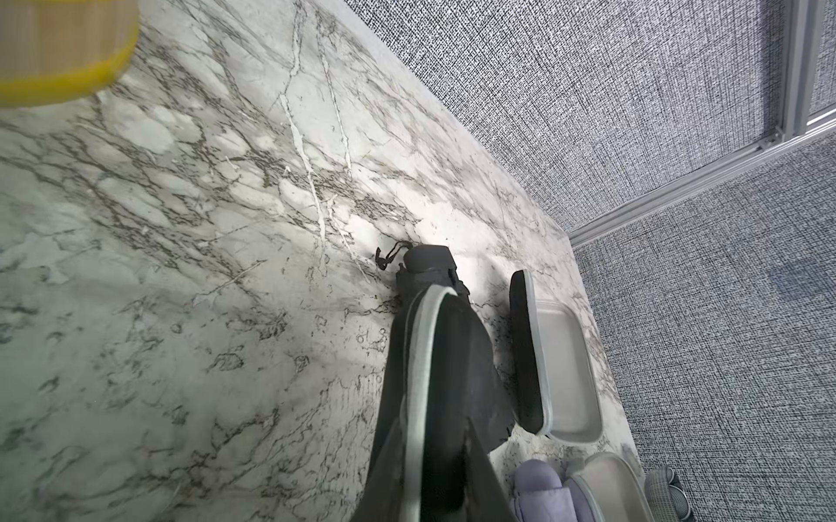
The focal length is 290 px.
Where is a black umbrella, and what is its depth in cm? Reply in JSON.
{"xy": [425, 264], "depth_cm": 24.1}
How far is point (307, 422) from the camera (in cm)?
16.8
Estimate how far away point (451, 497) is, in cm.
6.4
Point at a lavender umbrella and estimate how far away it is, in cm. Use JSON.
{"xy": [537, 491], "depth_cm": 24.9}
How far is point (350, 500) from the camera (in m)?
0.170
